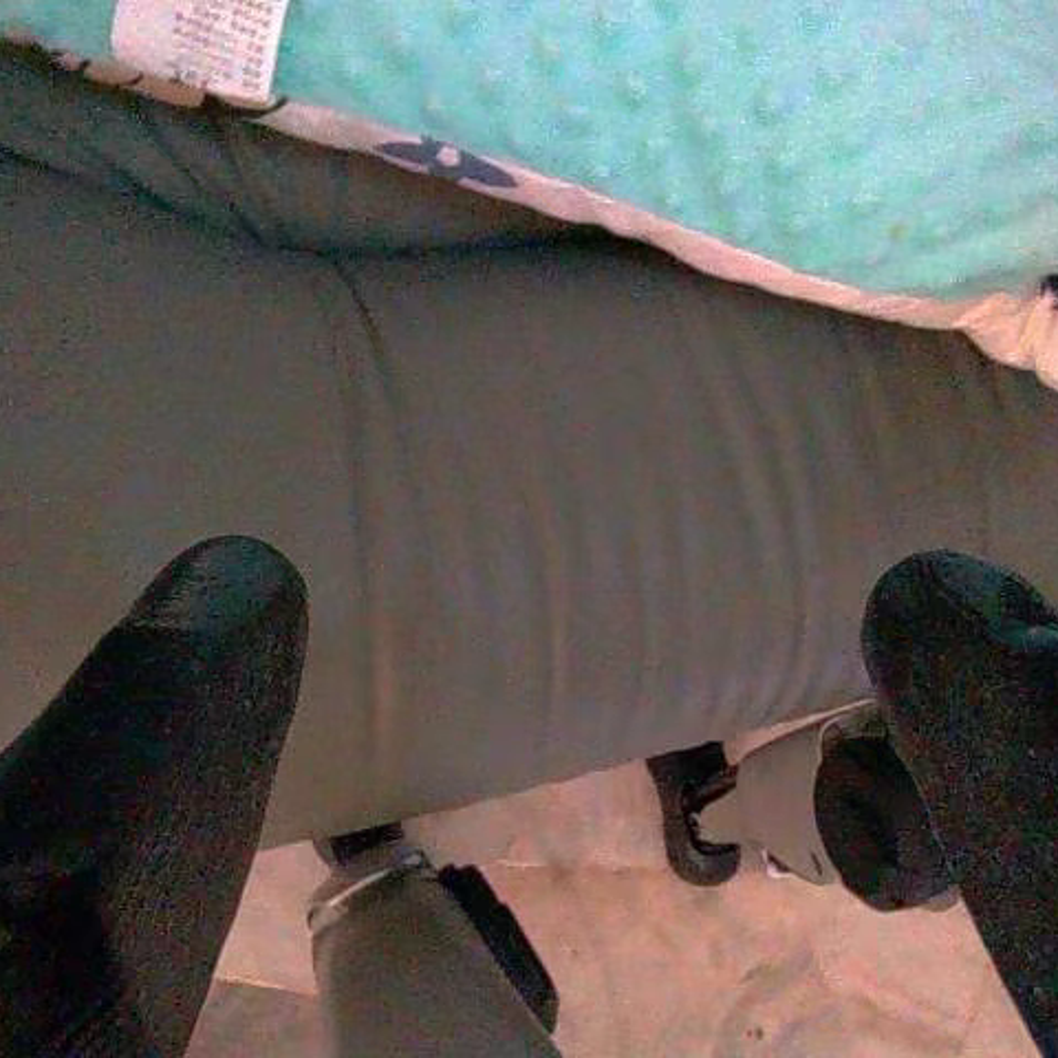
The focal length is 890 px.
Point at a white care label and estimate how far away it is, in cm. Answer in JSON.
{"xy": [212, 45], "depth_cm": 24.9}
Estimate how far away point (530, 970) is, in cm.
37.6
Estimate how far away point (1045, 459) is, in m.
0.37
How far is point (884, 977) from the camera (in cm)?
82.3
